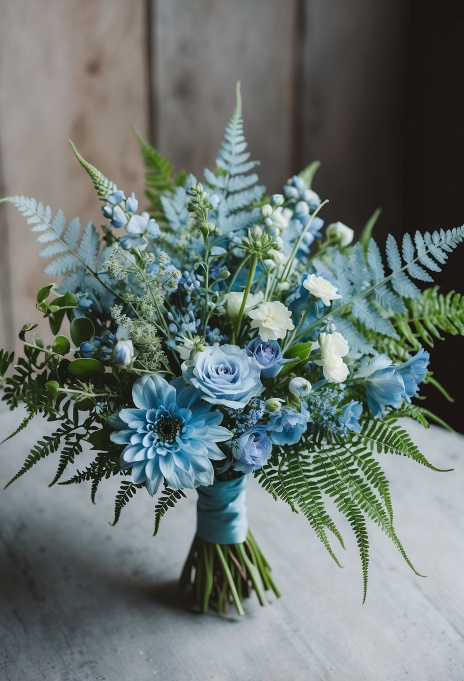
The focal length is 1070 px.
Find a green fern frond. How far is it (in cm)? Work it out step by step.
Position in the image: (392, 441)
Opposite edges: (360, 422), (449, 470)
Size in pixels = √((449 - 360)² + (470 - 422)²) = 101 px
True size ≈ 10.1 cm
Distance from the camera = focal length × true size / size in pixels = 1070 × 10.1 / 101 = 107.0 cm
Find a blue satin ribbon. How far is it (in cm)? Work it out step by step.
Position in the image: (223, 511)
Opposite edges: (218, 543), (227, 480)
Size in pixels = √((227 - 218)² + (543 - 480)²) = 64 px
True size ≈ 6.9 cm
Distance from the camera = focal length × true size / size in pixels = 1070 × 6.9 / 64 = 115.4 cm
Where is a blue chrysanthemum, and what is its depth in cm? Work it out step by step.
Position in the image: (169, 434)
Opposite edges: (135, 383), (201, 483)
Size in pixels = √((201 - 135)² + (483 - 383)²) = 120 px
True size ≈ 11.2 cm
Distance from the camera = focal length × true size / size in pixels = 1070 × 11.2 / 120 = 99.9 cm
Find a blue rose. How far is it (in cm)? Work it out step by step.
Position in the image: (224, 375)
Opposite edges: (183, 362), (262, 387)
Size in pixels = √((262 - 183)² + (387 - 362)²) = 83 px
True size ≈ 7.7 cm
Distance from the camera = focal length × true size / size in pixels = 1070 × 7.7 / 83 = 99.3 cm
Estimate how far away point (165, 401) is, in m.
1.01
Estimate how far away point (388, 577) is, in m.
1.26
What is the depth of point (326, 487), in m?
1.05
